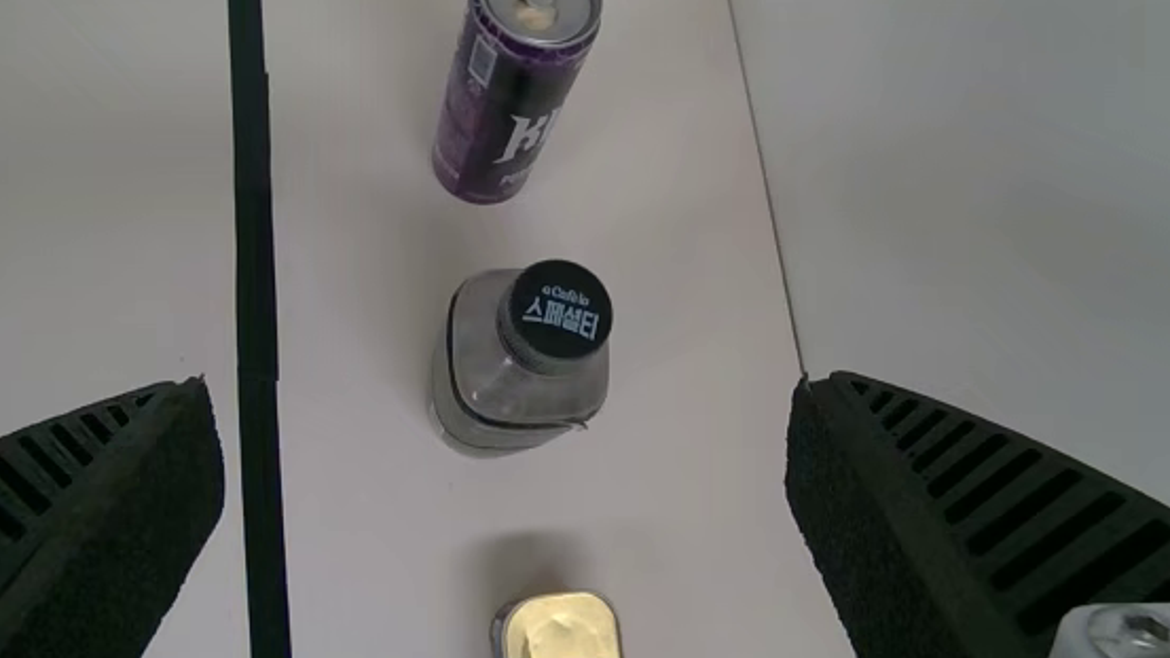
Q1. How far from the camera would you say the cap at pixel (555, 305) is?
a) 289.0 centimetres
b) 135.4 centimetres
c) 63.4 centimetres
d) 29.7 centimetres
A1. d

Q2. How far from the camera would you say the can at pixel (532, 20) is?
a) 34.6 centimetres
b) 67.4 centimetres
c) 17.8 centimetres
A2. a

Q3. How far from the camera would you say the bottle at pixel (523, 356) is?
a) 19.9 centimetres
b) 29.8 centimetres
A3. b

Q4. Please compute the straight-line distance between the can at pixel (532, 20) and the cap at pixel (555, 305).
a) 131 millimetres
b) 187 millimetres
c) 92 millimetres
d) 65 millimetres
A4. a

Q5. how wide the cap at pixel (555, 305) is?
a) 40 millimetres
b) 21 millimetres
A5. a

